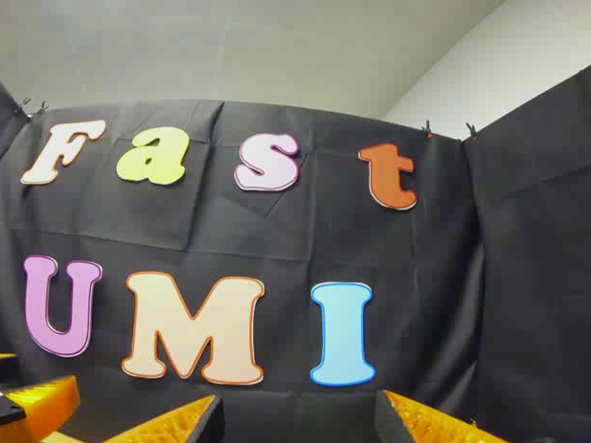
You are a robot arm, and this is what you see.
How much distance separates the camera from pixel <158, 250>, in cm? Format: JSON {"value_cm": 74.4}
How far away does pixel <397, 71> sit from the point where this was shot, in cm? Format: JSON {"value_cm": 243.8}
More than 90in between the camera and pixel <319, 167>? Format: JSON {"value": false}
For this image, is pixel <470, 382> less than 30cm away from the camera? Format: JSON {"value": false}
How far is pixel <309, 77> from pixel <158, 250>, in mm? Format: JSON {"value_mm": 2503}
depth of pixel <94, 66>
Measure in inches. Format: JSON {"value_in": 77.3}
